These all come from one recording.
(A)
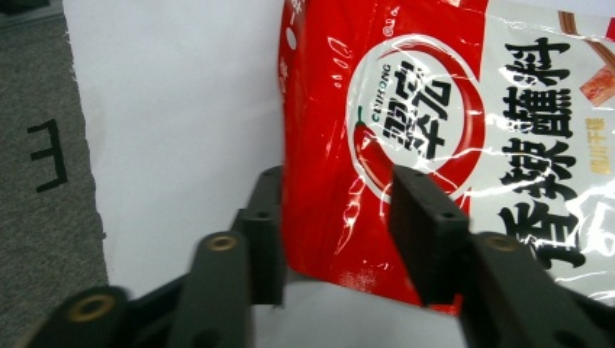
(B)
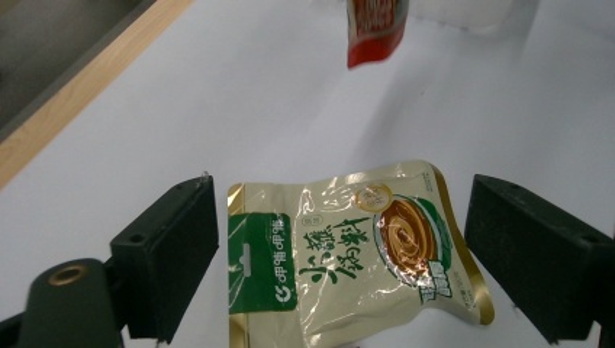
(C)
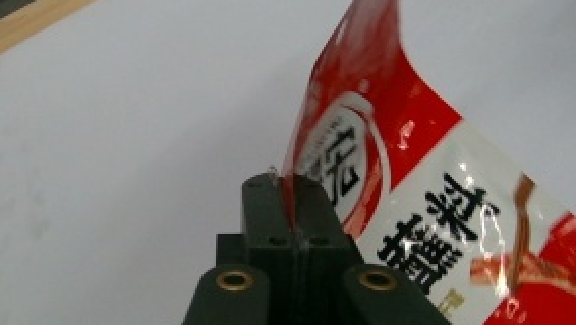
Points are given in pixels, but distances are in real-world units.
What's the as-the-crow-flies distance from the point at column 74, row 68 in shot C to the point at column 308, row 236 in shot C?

30.1 centimetres

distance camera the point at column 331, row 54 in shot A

13.6 centimetres

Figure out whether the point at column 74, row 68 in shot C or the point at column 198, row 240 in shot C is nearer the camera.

the point at column 198, row 240 in shot C

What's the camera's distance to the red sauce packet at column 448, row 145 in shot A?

13.5 centimetres

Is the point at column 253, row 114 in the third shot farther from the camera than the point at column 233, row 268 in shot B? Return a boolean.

true

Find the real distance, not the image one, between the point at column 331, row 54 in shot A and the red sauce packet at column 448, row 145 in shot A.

6.4 centimetres

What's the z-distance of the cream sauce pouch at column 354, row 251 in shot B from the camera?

23.1 centimetres

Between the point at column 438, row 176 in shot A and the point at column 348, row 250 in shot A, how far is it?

4.9 centimetres

